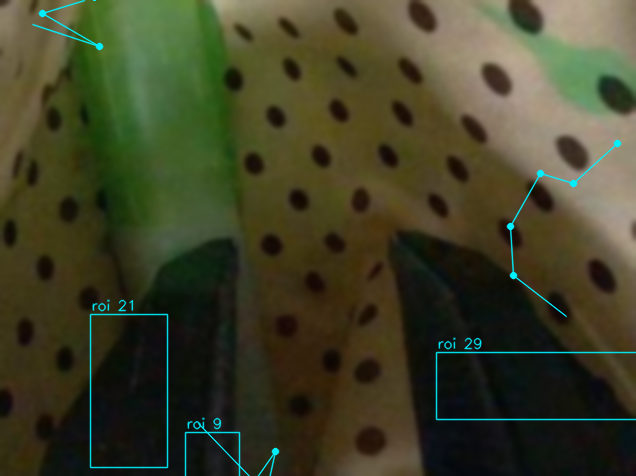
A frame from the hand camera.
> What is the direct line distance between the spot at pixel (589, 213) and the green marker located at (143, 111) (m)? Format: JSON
{"result_m": 0.065}
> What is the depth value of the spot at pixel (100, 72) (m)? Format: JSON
{"result_m": 0.109}
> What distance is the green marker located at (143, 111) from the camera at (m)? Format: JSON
{"result_m": 0.112}
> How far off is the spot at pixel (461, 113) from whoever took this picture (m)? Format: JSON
{"result_m": 0.097}
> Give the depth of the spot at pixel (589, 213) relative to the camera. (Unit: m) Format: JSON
{"result_m": 0.087}
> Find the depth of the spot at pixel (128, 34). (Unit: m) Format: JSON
{"result_m": 0.109}
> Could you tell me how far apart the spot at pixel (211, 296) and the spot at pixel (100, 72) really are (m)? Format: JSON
{"result_m": 0.048}
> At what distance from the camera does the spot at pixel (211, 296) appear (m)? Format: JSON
{"result_m": 0.080}
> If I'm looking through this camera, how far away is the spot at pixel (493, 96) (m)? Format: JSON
{"result_m": 0.090}
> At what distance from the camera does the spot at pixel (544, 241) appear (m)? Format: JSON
{"result_m": 0.096}
